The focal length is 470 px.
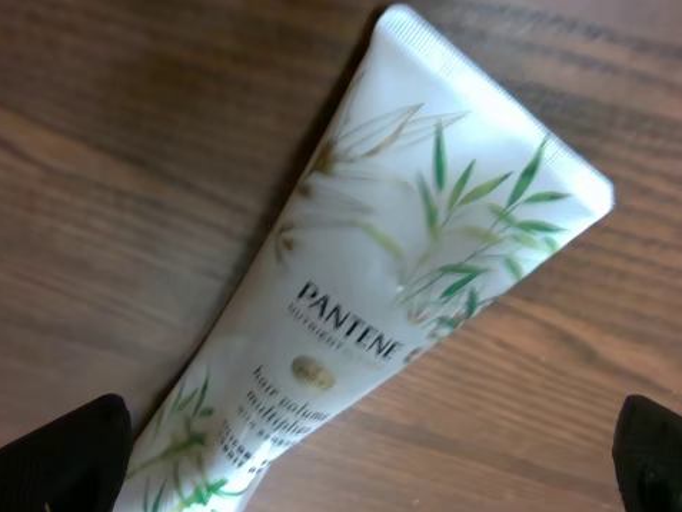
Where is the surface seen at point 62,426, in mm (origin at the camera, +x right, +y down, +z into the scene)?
(-47, 29, 80)

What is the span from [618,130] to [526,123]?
0.03m

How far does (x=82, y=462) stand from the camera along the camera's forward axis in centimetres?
8.3

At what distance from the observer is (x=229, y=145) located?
135 millimetres

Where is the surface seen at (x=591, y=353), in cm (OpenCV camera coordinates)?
(9.3, 3.6, 16.7)

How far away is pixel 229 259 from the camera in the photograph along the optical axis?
154 millimetres

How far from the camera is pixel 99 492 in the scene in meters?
0.09

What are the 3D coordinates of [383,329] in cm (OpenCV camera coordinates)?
(1.1, 1.9, 12.1)

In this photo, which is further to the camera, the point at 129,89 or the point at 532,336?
the point at 532,336

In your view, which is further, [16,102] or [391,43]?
[16,102]

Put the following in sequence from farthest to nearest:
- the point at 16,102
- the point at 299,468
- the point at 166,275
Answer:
the point at 299,468
the point at 166,275
the point at 16,102

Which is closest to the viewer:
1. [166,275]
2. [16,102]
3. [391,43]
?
[391,43]

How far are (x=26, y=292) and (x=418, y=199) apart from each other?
0.455ft

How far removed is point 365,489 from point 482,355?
92mm

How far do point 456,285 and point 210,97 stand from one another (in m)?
0.08

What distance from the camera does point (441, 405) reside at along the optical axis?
18.4 centimetres

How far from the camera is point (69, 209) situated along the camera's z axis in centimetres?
14.7

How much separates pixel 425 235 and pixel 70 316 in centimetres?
13.0

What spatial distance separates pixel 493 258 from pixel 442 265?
0.01 meters

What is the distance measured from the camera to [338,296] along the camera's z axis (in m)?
0.12

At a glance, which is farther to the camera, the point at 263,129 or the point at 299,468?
the point at 299,468

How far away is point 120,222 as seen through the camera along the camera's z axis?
0.15 m

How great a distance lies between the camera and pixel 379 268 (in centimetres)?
11.8
